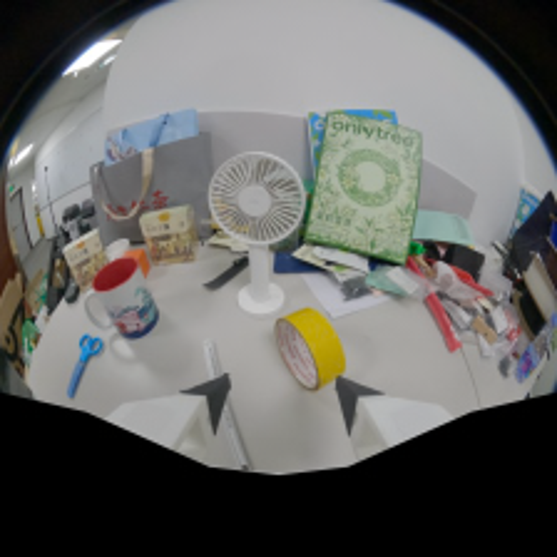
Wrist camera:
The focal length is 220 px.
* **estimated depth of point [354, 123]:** 33 cm
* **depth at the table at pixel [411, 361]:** 24 cm
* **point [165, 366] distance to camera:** 23 cm
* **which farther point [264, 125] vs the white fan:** point [264, 125]
